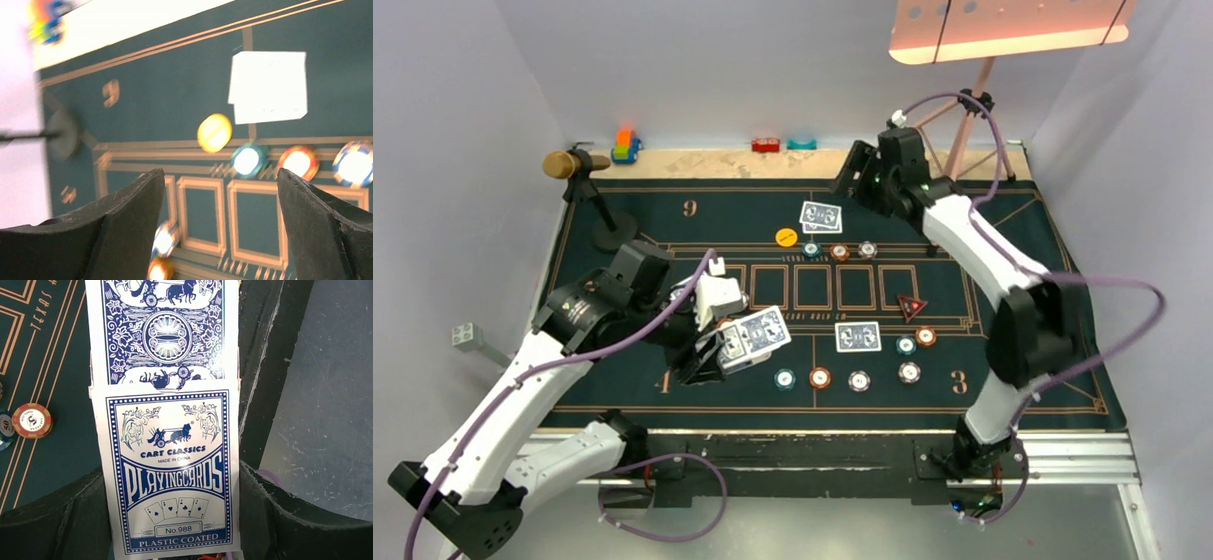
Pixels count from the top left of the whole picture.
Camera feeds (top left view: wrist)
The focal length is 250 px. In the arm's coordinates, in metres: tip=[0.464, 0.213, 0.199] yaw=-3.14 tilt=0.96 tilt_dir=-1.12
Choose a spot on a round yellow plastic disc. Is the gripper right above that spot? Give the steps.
Round yellow plastic disc: at (214, 132)
Going straight down, the gripper lands at: (300, 168)
Gap right in the image ≈ -0.117 m
Gap up in the image ≈ 0.046 m
Image right, in the arm's axes = (cos(yaw), sin(yaw)) = (cos(-3.14), sin(-3.14)) = (-1.000, -0.002)
Image up, in the arm's axes = (-sin(yaw), cos(yaw)) = (0.002, -1.000)
Move = gap right * image right + gap up * image up = -0.117 * (-1.000, -0.002) + 0.046 * (0.002, -1.000) = (0.117, -0.046) m
Goal = tip + move = (0.464, 0.213) + (0.117, -0.046) = (0.581, 0.167) m
Distance to move = sqrt(0.117^2 + (-0.046)^2) = 0.126 m
Lined up (within 0.02 m)? 0.126 >= 0.02, so no
